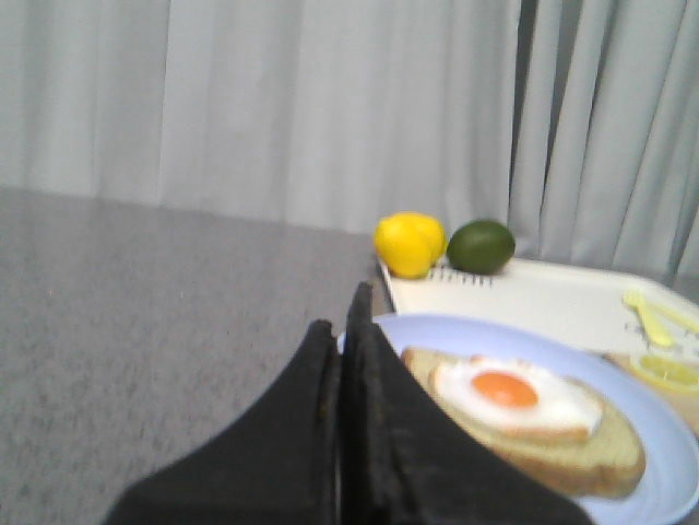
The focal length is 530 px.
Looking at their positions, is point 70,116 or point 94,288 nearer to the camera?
point 94,288

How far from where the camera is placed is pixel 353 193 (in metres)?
0.805

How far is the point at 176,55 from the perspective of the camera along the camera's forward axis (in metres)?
0.730

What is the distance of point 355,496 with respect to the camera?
0.084 m

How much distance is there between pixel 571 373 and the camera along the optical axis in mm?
409

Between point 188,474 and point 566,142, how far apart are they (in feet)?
2.711

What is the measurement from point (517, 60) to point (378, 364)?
0.738 meters

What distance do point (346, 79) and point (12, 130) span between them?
0.471 meters

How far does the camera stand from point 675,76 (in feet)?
2.530

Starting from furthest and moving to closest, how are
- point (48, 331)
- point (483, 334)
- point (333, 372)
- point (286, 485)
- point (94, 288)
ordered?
point (94, 288) → point (483, 334) → point (48, 331) → point (333, 372) → point (286, 485)

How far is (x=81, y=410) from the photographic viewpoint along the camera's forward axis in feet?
1.016

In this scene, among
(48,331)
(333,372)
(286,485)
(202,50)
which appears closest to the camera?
(286,485)

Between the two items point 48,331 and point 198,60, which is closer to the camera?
point 48,331

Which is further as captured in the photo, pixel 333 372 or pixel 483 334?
pixel 483 334

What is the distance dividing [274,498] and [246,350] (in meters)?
0.362

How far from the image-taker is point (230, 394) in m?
0.347

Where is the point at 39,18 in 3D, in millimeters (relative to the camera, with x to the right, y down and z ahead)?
(-409, -290, 711)

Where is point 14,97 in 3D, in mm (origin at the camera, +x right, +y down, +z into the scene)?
(-459, -192, 739)

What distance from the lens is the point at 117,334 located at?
0.404 meters

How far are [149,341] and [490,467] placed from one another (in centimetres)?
37.4

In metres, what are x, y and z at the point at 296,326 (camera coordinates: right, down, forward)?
(-0.046, 0.076, 0.460)

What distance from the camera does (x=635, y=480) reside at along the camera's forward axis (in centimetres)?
29.9

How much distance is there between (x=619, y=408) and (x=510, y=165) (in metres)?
0.482
